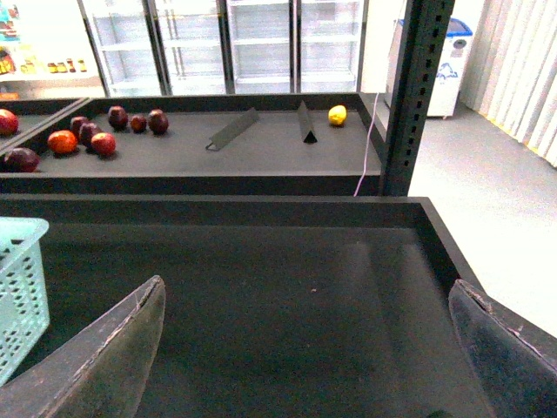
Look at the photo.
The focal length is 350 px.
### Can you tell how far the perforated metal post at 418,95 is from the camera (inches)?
26.0 in

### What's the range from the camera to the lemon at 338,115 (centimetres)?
131.8 cm

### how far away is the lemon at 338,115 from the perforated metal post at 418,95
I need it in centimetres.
67.5 cm

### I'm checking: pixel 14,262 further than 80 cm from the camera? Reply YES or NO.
NO

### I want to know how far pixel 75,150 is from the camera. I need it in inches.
48.0 in

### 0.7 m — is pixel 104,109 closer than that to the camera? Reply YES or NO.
NO

